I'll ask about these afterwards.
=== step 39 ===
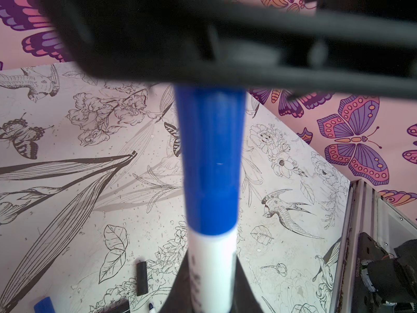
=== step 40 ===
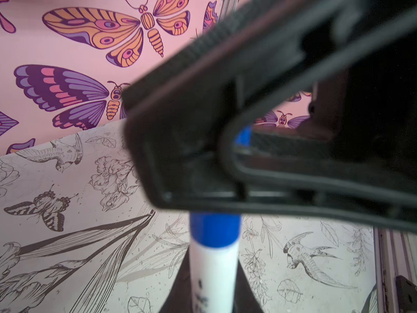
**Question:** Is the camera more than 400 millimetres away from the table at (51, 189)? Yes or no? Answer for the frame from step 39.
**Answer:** No.

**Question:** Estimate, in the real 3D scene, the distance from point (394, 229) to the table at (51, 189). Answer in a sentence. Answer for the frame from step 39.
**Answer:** That's roughly 790 millimetres.

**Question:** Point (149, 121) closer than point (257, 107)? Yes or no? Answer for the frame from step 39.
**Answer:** Yes.

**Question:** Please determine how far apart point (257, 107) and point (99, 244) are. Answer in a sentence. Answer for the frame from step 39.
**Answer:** My estimate is 546 millimetres.

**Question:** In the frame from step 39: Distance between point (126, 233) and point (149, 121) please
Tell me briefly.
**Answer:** About 222 millimetres apart.

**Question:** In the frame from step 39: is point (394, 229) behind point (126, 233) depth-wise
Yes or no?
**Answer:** Yes.

